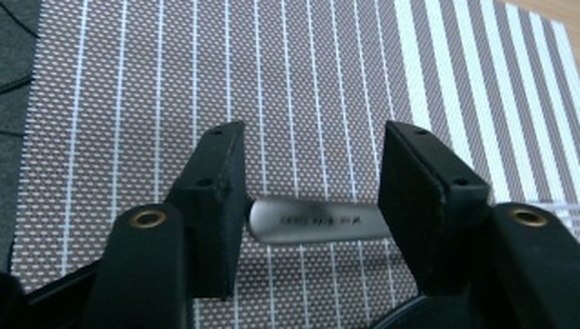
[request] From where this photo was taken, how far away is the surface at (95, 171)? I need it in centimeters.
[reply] 12.6 cm, roughly.
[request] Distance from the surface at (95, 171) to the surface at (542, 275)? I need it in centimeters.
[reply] ~12.2 cm
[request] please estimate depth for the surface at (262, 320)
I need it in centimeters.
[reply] The camera is 13.3 cm from the surface at (262, 320).
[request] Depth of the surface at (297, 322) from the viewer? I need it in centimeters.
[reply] That's 13.8 cm.
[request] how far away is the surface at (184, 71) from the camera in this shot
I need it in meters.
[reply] Around 0.148 m.
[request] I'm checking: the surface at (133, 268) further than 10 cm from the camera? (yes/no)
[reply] no
